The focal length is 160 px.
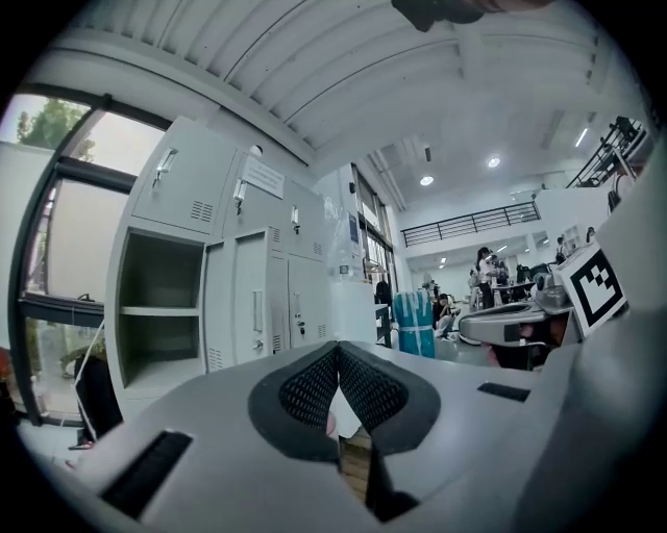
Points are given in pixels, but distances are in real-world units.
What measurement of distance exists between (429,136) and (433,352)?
507.6 cm

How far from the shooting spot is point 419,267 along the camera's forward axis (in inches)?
230.83

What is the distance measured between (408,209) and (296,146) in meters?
6.076

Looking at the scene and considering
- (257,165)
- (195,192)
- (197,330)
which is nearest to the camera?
(195,192)

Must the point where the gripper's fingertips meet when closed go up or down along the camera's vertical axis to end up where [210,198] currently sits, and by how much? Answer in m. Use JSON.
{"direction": "up", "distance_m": 0.282}

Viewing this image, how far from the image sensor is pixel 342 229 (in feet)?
4.107

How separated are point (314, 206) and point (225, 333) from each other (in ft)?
2.631

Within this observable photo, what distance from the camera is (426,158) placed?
3.804m

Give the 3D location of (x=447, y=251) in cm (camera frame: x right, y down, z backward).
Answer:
(434.7, -53.1, -529.4)

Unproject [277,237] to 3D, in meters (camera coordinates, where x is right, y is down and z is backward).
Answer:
(-0.248, -0.119, -0.658)

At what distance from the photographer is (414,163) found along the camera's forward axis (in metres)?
4.304

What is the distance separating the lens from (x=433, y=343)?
58.63 inches

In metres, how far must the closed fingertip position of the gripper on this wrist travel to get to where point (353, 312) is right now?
0.883

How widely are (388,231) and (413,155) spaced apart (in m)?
2.763

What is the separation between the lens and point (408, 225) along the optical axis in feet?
20.105

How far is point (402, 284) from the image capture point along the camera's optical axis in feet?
17.362

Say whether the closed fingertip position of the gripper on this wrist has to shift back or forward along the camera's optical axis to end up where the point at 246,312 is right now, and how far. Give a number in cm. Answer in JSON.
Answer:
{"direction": "forward", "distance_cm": 22.8}

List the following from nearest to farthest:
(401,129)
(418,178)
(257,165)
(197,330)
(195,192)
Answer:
(195,192), (197,330), (257,165), (401,129), (418,178)

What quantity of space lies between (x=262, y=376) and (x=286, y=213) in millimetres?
747

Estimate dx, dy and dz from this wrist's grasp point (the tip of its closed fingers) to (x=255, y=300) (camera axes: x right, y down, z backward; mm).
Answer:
(-189, 28, -226)

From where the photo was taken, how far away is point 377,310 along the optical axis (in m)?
1.572

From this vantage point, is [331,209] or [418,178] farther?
[418,178]

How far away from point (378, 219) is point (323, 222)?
4.551m

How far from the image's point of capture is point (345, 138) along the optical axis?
1.417 metres

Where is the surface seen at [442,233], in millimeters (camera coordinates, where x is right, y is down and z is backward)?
(4259, -1247, -5459)

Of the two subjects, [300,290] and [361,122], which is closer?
[300,290]

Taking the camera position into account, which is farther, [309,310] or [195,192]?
[309,310]
